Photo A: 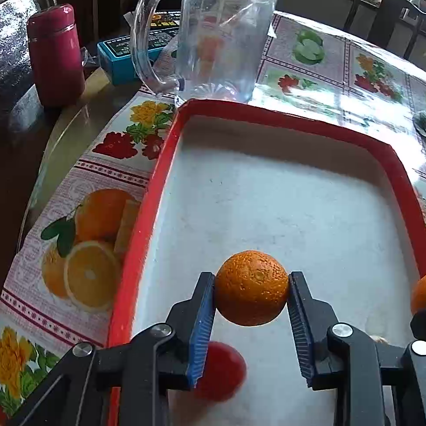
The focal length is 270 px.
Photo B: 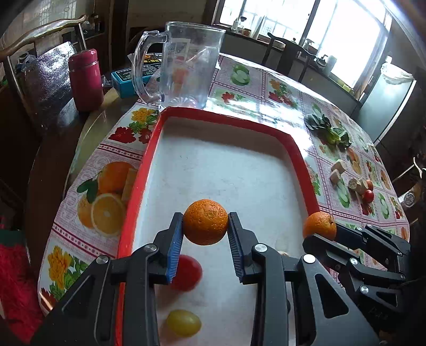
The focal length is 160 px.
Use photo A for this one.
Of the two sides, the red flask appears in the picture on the left.
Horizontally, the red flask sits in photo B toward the left.
